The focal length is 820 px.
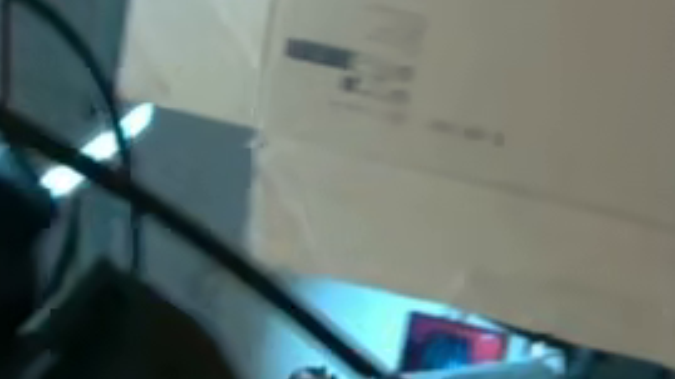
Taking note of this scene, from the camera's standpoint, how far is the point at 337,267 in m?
0.846

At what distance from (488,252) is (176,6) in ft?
1.255

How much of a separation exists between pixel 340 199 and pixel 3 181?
0.568 m

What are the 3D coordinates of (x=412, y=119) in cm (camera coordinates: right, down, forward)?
(7.2, -6.8, 77.0)

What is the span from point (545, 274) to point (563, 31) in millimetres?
244

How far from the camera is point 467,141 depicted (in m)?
0.770

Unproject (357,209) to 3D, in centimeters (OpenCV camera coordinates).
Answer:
(2.1, 1.8, 81.5)

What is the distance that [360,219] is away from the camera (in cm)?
81.9

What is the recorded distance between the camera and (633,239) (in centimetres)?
78.2

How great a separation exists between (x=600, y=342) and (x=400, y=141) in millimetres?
289

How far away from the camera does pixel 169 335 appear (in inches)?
10.60

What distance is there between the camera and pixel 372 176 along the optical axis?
2.622 ft

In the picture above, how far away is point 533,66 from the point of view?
2.406 ft

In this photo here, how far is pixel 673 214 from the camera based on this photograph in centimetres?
76.7

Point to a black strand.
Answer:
[184,232]
